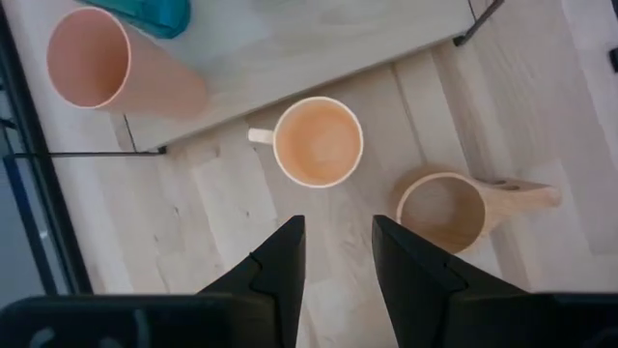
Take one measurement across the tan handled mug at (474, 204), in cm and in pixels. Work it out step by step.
Real size ≈ 6.5 cm
Endpoints: (467, 246), (479, 181)
Size in pixels = √((479 - 467)² + (246 - 181)²) = 66 px
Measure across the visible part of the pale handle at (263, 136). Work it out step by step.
Real size ≈ 2.7 cm
Endpoints: (248, 135), (274, 137)
Size in pixels = √((274 - 248)² + (137 - 135)²) = 26 px
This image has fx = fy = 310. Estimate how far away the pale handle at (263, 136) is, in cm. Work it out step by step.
Distance = focal length · real size / size in pixels = 310 · 2.7 / 26 = 32.2 cm
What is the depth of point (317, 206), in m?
0.384
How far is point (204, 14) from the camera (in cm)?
35.5
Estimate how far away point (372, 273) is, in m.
0.375
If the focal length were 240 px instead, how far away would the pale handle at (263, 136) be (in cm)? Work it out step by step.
Distance = focal length · real size / size in pixels = 240 · 2.7 / 26 = 24.9 cm
